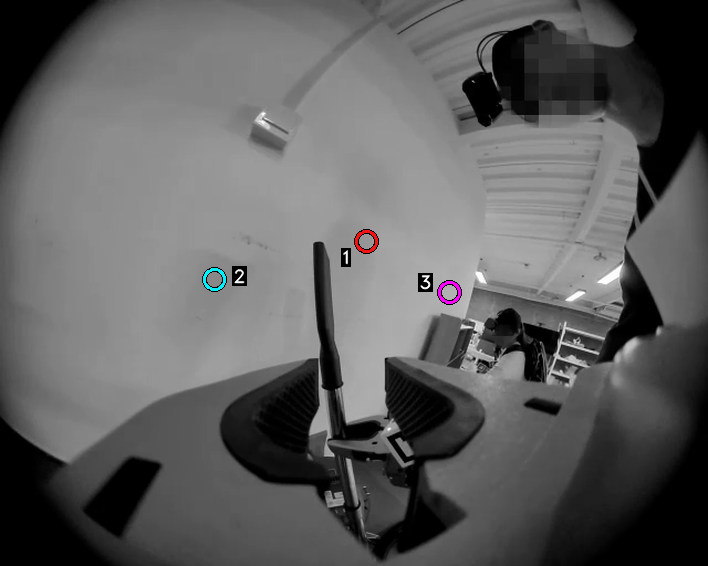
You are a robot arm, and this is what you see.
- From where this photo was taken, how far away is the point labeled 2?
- The point labeled 2 lies at roughly 11.4 inches from the camera.
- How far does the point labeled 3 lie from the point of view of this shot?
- Judging by eye, the point labeled 3 is 44.0 inches from the camera.
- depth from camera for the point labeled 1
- In this image, the depth of the point labeled 1 is roughly 21.1 inches.
